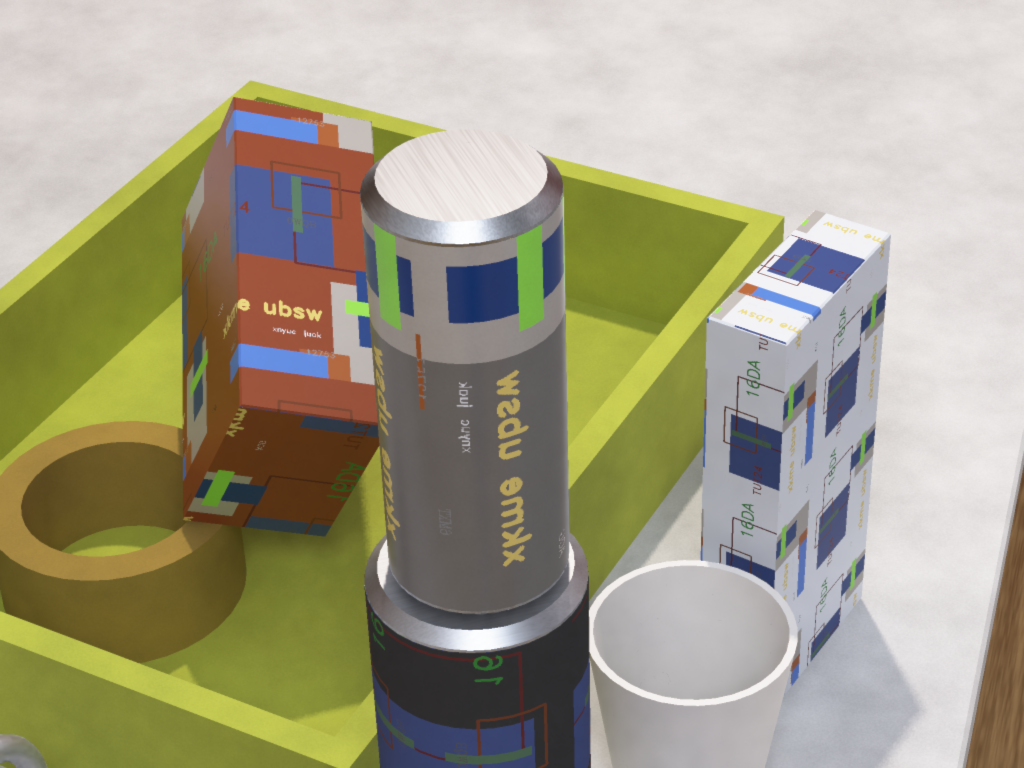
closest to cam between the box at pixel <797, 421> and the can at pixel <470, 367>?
It's the can.
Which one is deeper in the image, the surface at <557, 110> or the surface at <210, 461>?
The surface at <557, 110> lies farther out.
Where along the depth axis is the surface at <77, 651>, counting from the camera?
The camera is 90.8cm from the surface at <77, 651>.
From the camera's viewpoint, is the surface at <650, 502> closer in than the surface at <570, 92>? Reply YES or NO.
YES
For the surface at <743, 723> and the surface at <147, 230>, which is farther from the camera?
The surface at <147, 230>, I'd say.
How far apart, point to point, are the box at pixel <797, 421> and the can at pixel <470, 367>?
About 29.2cm, straight-line.
